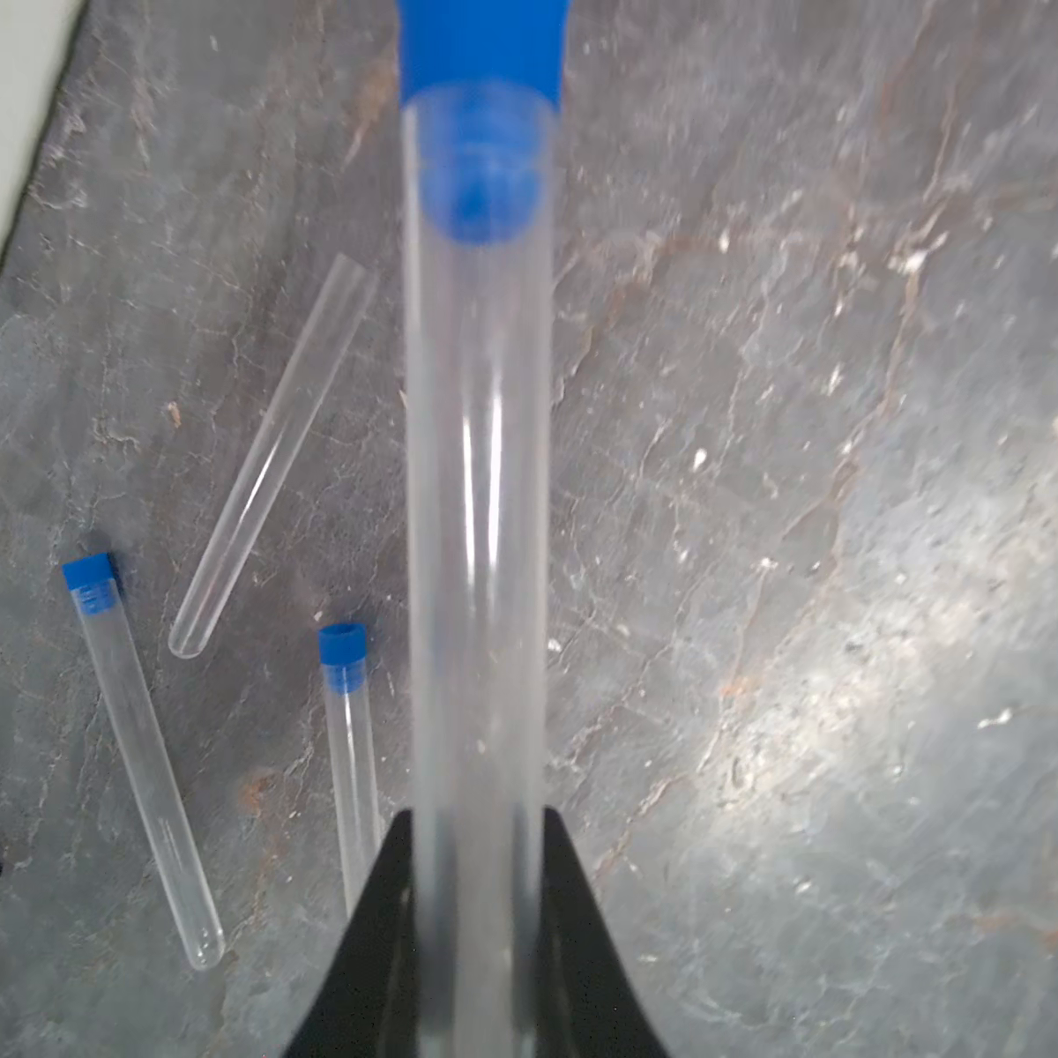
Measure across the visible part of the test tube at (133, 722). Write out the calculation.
True size ~ 16.5 cm
Edge pixels: (84, 558), (208, 967)
Size in the image = sqrt((208 - 84)**2 + (967 - 558)**2) = 427 px
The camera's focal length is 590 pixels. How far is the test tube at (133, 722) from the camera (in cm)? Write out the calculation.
Depth = focal length * true size / size in the image = 590 * 16.5 / 427 = 22.8 cm
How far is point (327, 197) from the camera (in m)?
0.199
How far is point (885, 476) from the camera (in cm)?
16.4
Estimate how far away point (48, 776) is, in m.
0.259
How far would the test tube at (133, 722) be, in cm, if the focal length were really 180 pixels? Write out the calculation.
Depth = focal length * true size / size in the image = 180 * 16.5 / 427 = 7.0 cm
